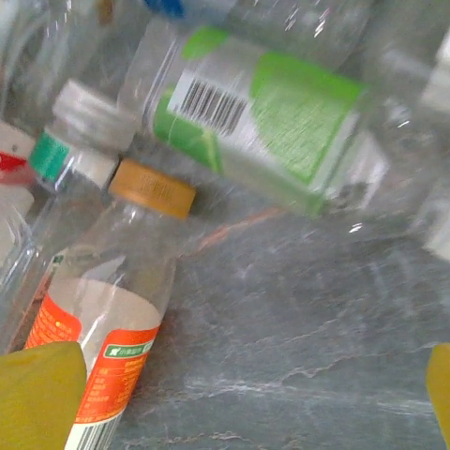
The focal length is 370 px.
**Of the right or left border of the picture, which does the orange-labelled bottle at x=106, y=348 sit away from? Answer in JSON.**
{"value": "right"}

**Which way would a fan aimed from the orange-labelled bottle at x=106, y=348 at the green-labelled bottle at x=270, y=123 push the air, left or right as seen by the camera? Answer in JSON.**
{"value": "right"}

